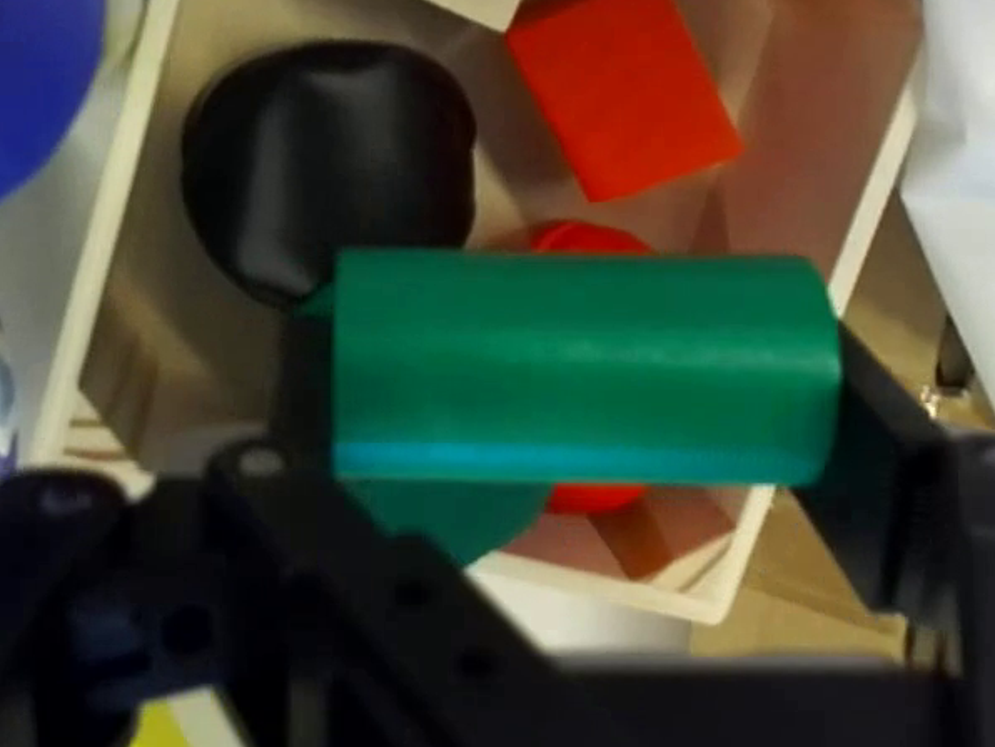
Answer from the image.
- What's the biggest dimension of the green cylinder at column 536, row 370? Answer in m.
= 0.060
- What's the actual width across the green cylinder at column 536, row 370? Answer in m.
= 0.028
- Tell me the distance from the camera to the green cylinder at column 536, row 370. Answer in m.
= 0.147
